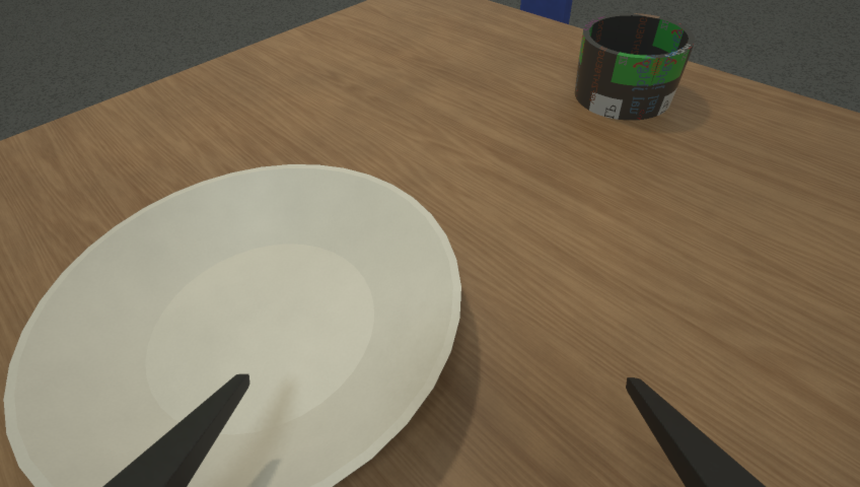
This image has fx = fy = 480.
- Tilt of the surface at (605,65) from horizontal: 89 degrees
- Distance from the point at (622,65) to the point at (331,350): 218 millimeters
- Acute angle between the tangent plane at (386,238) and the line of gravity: 55 degrees
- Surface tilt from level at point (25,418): 35 degrees
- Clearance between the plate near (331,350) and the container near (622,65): 147 millimeters
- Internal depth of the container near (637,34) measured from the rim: 34 millimeters
